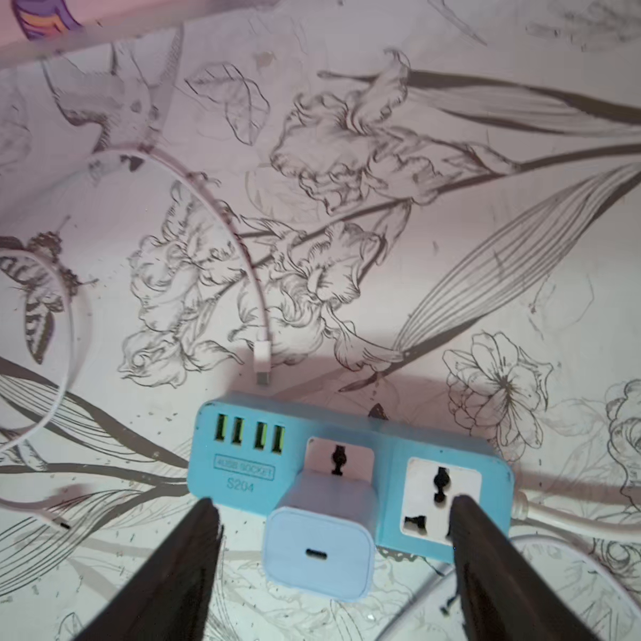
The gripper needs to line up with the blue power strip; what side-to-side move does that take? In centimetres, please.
4.2cm to the left, approximately.
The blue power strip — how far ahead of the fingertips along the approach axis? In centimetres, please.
7.7cm.
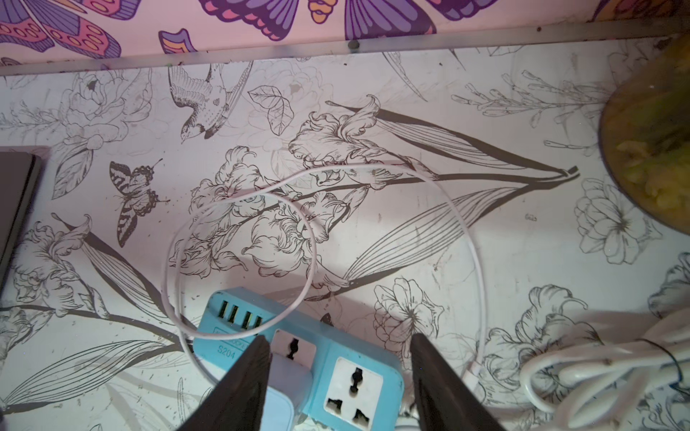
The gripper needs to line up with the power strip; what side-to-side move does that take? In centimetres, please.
0.9cm to the right, approximately.
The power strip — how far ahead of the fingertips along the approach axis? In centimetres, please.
3.2cm.
